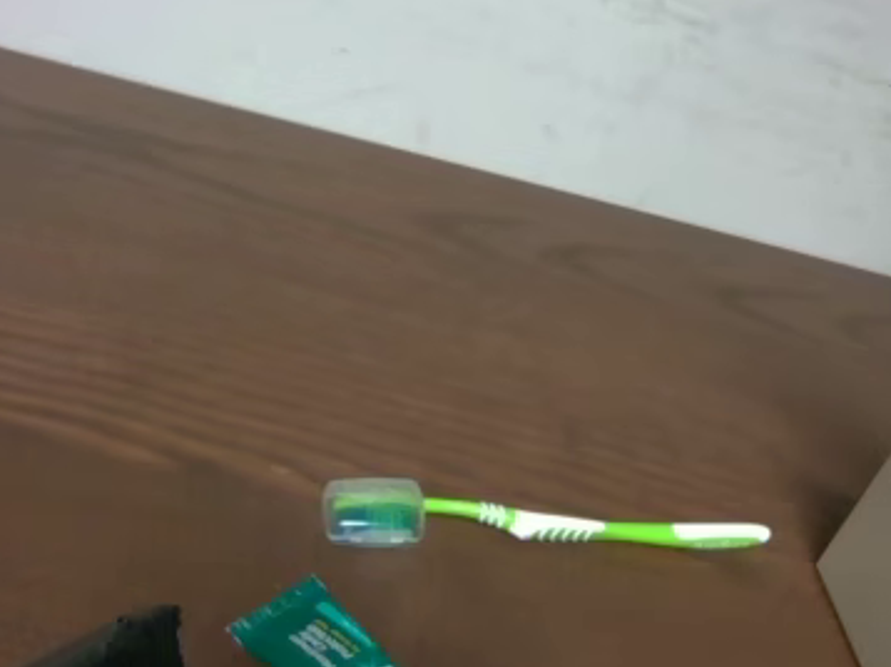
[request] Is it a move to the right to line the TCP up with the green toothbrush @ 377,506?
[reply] nope
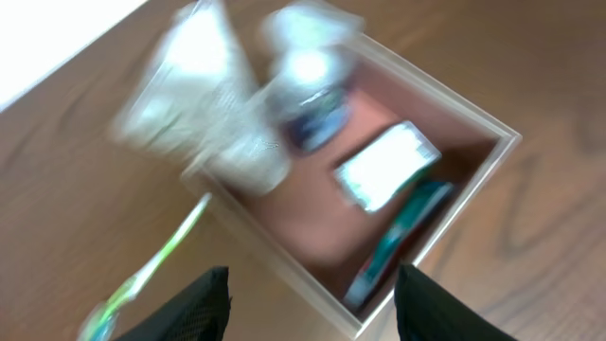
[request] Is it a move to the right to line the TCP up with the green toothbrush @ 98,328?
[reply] nope
